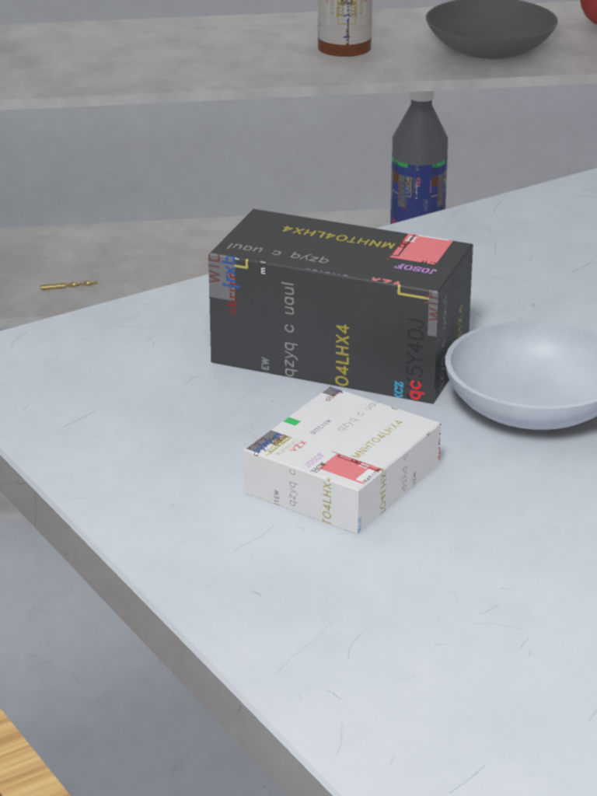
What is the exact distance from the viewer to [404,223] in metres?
1.351

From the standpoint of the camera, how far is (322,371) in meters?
1.152

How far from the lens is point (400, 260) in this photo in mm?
1135

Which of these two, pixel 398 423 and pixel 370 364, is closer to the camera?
pixel 398 423

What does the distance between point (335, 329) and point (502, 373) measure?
0.336 ft

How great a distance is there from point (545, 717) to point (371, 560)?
0.475ft

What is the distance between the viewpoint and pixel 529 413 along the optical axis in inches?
42.46

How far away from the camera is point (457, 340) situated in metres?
1.143

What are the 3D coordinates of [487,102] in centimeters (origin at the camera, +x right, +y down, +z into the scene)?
(35.4, -55.5, 372.8)

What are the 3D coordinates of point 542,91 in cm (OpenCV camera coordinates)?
(46.3, -58.3, 377.8)

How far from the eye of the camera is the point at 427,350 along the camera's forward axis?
3.675 feet

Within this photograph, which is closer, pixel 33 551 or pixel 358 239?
pixel 358 239

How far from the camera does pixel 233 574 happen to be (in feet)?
3.242

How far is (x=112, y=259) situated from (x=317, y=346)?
1.366 meters

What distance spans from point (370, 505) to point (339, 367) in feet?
0.479

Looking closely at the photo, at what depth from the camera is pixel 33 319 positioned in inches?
92.45

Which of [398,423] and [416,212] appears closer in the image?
[398,423]
